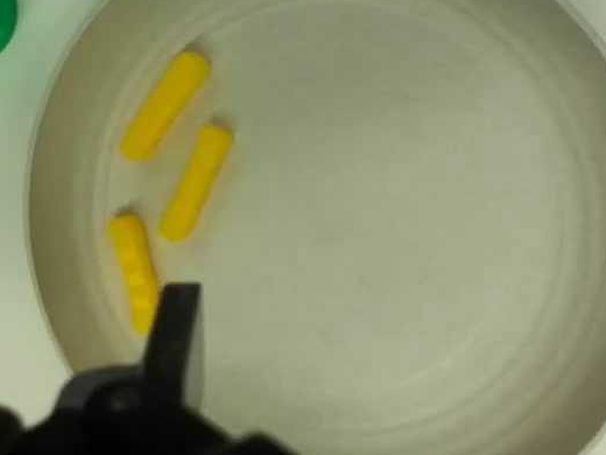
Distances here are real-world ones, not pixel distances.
How far is the spot at (561, 298) away from the spot at (168, 221)? Answer in a sentence.
As the crow flies, the spot at (561, 298) to the spot at (168, 221) is 6.3 in.
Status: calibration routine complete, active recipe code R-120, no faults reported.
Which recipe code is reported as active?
The active recipe code is R-120.
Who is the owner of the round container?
The photo does not show who owns the round container, so I cannot tell.
I'd like to know which is nearer the camera: the pale plate at pixel (400, 167) or the spot at (37, 380). Answer in a sentence.
The nearer to the camera, of the pale plate at pixel (400, 167) and the spot at (37, 380), is the pale plate at pixel (400, 167).
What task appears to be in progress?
Picking up or placing small pieces
Is the separation between the spot at (168, 221) and the camera under 9.2 in? Reply YES or NO.
NO.
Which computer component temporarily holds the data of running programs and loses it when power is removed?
Random-access memory (RAM)
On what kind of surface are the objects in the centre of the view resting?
A pale, round, shallow dish
